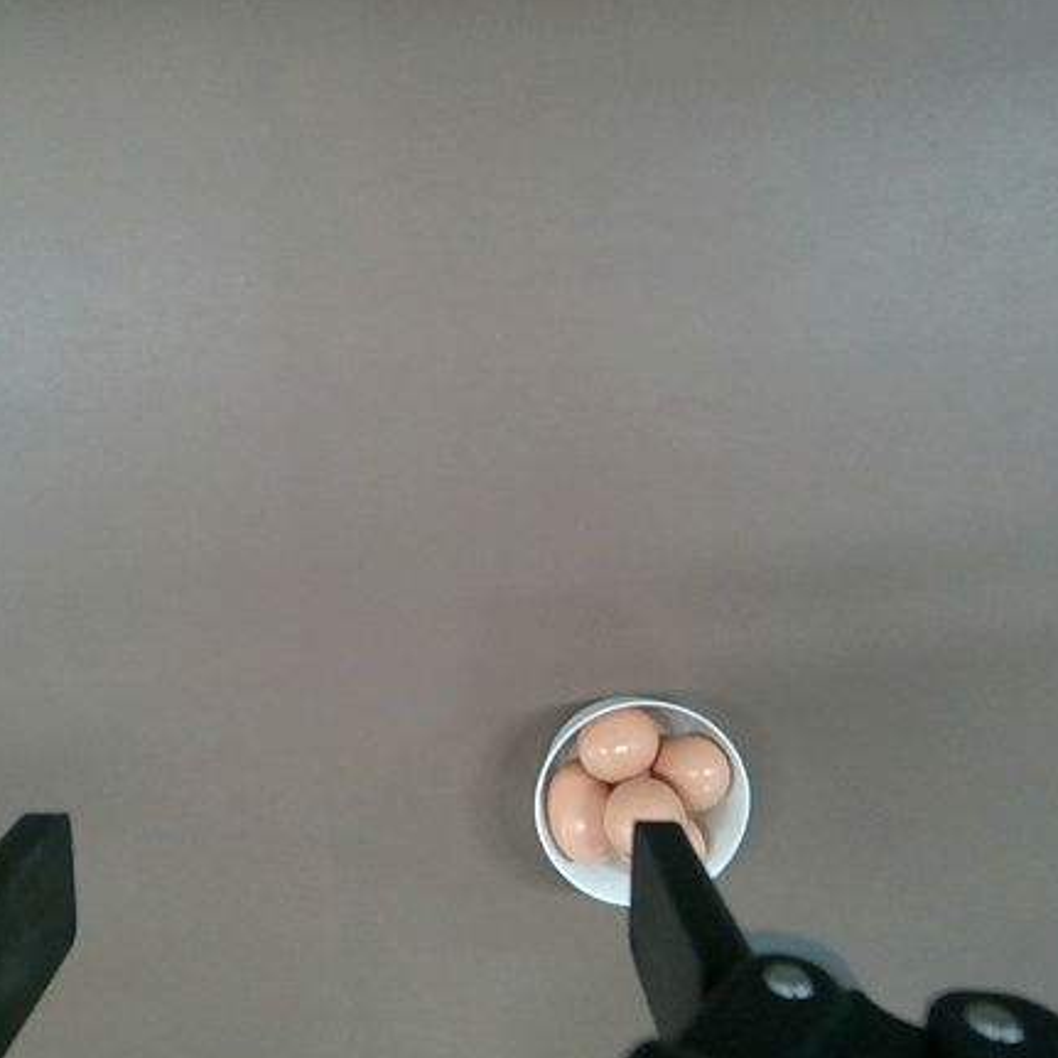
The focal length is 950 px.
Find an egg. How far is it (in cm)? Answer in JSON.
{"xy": [617, 747], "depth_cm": 51.1}
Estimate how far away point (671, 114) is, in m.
0.520
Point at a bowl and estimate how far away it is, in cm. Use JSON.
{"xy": [605, 882], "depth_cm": 52.5}
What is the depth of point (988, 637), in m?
0.551
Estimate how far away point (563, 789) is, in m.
0.528
